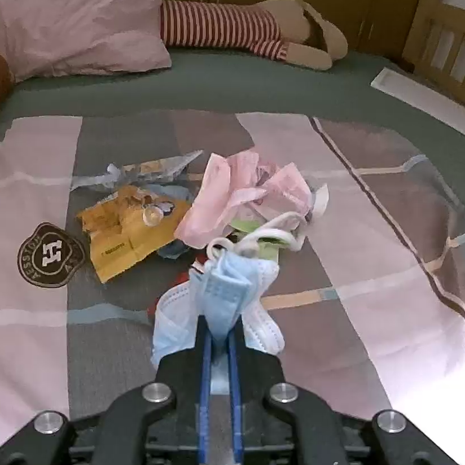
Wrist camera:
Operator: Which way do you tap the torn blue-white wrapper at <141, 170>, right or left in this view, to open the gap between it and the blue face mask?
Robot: Left
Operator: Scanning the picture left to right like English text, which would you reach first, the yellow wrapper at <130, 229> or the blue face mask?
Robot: The yellow wrapper
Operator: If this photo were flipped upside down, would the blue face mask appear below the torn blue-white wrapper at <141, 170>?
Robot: No
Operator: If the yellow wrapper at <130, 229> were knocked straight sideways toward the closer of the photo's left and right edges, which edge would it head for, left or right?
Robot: Left
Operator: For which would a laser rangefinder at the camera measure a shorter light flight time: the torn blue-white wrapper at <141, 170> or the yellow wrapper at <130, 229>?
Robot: The yellow wrapper
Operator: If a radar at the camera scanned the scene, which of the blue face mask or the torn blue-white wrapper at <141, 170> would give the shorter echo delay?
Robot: The blue face mask
